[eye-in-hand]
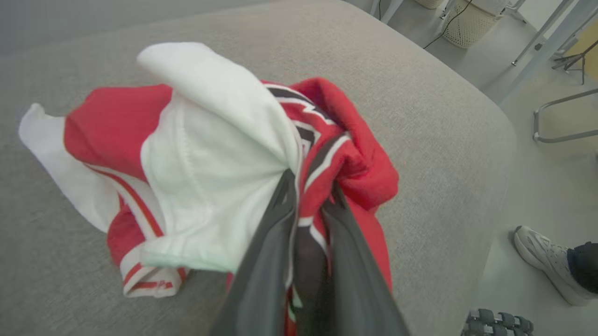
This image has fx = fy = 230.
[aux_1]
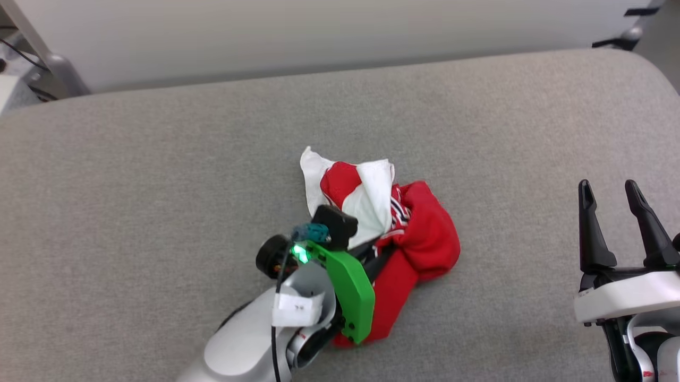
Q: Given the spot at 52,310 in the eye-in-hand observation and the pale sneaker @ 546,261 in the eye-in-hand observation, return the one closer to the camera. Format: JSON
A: {"answer": "spot at 52,310 in the eye-in-hand observation"}
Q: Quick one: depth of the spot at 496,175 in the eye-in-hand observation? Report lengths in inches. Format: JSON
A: {"answer_in": 12.2}
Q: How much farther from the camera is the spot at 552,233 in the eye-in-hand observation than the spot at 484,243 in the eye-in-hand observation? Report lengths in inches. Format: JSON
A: {"answer_in": 21.4}
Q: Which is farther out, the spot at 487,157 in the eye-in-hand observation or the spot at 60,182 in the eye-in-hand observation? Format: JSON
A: {"answer": "spot at 487,157 in the eye-in-hand observation"}
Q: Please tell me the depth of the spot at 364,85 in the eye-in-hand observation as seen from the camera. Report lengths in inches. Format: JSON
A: {"answer_in": 12.9}
